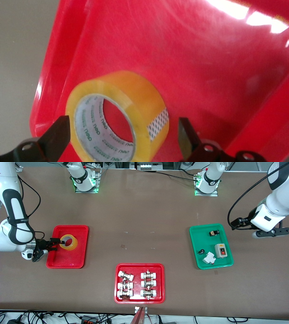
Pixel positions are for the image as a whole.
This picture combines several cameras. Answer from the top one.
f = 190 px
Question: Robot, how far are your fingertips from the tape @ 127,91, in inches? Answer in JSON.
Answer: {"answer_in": 1.1}

